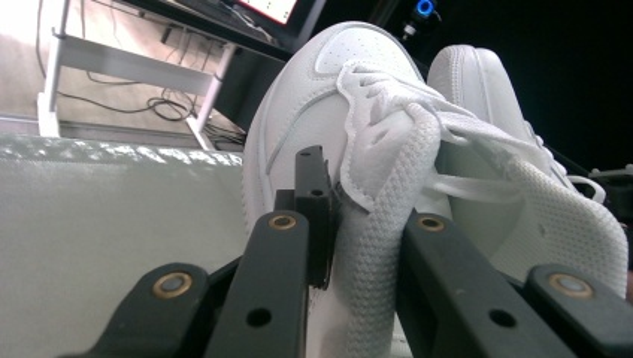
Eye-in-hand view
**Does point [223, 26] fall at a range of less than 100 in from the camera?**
Yep

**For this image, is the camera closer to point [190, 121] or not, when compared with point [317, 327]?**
Nope

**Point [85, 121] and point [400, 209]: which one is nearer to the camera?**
point [400, 209]

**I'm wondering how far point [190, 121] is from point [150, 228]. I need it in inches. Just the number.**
77.7

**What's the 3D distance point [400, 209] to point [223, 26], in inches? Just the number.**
46.0

